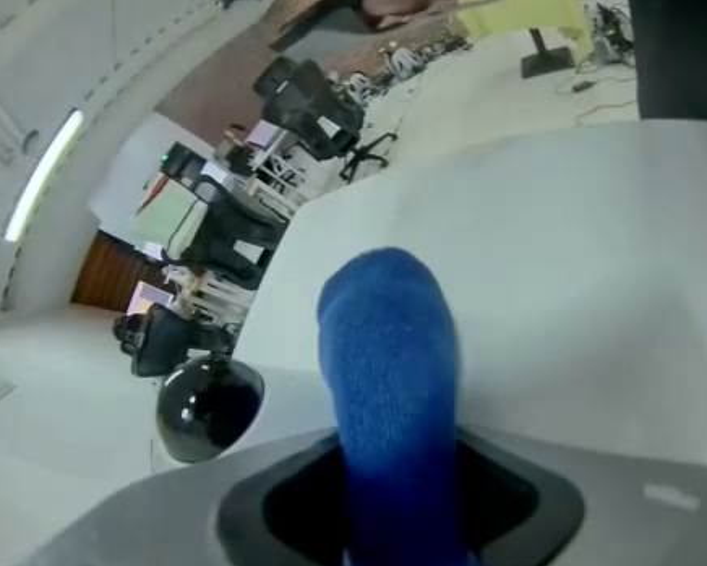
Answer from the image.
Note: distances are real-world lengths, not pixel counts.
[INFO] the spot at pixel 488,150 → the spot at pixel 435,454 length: 21.5 centimeters
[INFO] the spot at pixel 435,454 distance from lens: 6.6 centimeters
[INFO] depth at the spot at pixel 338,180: 241.5 centimeters
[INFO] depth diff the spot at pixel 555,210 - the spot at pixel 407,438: 4.5 centimeters
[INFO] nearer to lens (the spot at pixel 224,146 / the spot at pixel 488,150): the spot at pixel 488,150
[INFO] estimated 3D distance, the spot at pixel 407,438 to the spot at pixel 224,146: 652.0 centimeters
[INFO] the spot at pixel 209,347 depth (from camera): 166.6 centimeters
